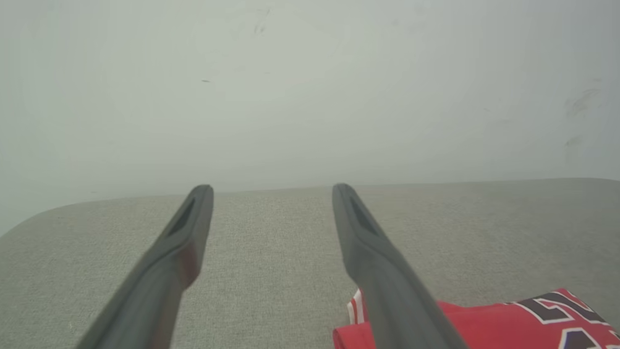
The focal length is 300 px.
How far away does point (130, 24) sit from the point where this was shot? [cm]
50.4 centimeters
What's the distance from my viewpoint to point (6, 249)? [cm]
34.7 centimeters
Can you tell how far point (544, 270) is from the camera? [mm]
335 millimeters
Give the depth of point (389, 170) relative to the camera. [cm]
71.0 centimeters
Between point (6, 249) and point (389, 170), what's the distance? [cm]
68.4 centimeters
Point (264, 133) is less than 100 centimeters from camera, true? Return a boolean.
True
